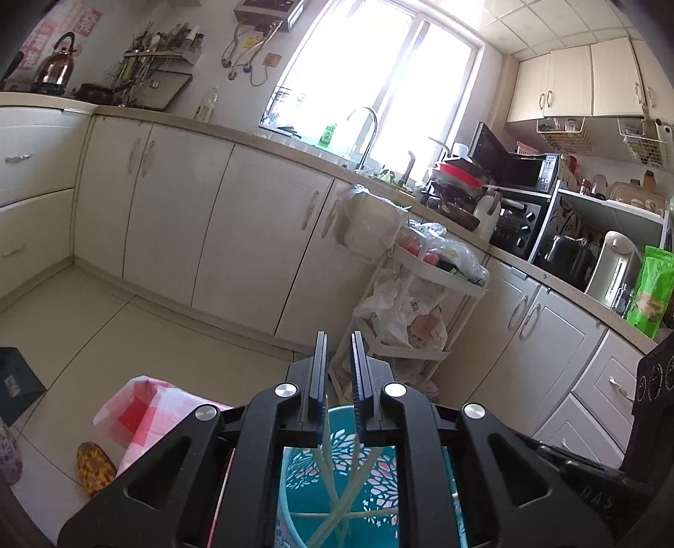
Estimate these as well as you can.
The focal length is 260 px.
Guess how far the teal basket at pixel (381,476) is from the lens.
Roughly 171 millimetres.
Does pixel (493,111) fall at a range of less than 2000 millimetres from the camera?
Yes.
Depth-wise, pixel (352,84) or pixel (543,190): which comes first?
Pixel (543,190).
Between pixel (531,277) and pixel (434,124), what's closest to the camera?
Pixel (531,277).
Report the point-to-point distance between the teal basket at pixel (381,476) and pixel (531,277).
Roughly 910 millimetres.
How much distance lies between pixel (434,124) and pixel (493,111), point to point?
Roughly 455 millimetres.
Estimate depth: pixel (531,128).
Roughly 1062 millimetres.
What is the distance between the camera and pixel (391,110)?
Roughly 1328 millimetres.
